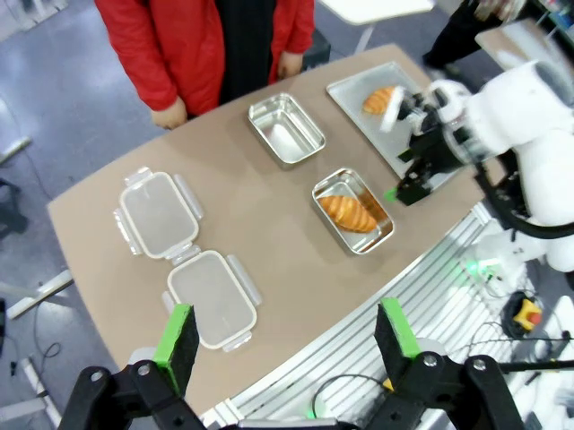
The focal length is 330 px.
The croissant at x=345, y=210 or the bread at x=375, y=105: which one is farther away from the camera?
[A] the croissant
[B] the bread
[B] the bread
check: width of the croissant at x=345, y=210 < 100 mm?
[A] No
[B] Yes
[B] Yes
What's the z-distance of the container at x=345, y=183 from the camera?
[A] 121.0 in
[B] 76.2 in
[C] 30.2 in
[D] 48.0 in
[C] 30.2 in
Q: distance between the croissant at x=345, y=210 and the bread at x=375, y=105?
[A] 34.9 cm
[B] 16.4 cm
[A] 34.9 cm
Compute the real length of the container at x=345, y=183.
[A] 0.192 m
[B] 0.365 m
[A] 0.192 m
